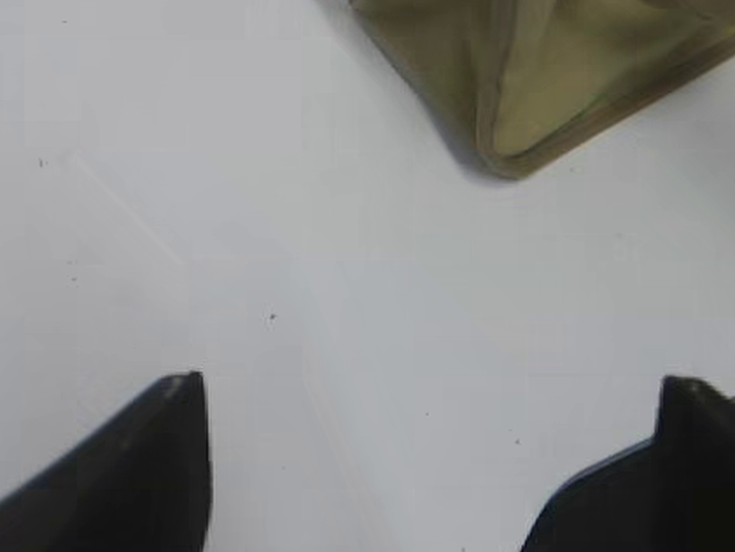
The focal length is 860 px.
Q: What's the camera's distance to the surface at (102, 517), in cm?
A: Roughly 8.8 centimeters.
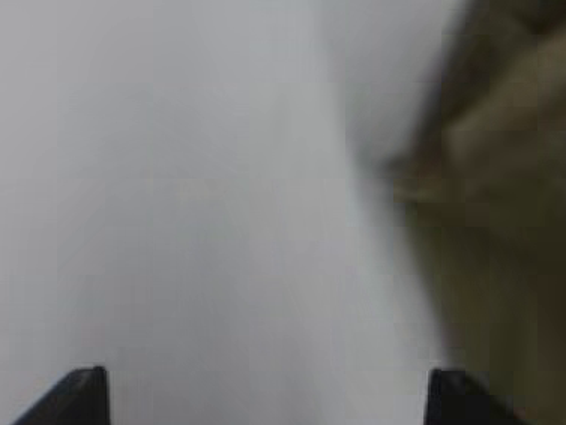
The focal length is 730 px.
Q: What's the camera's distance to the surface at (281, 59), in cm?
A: Roughly 37.9 centimeters.
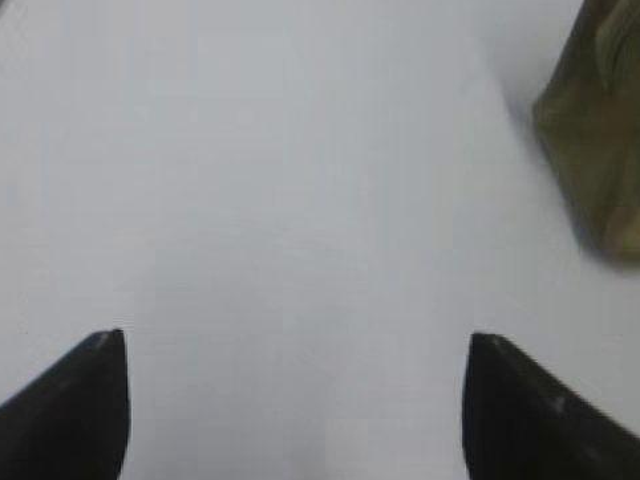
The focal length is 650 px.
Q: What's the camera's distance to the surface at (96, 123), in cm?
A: Roughly 43.6 centimeters.
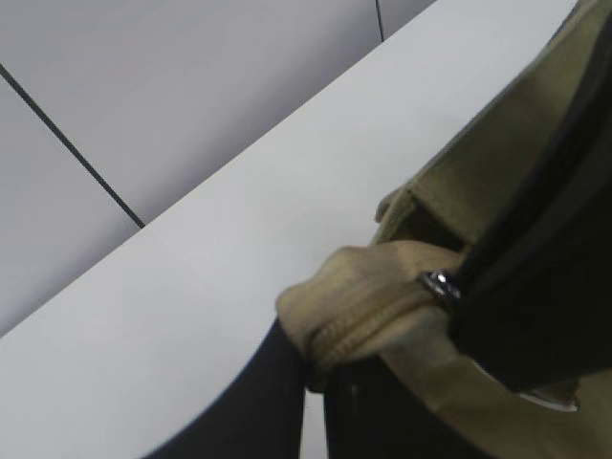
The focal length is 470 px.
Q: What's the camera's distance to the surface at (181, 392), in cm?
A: Roughly 35.7 centimeters.
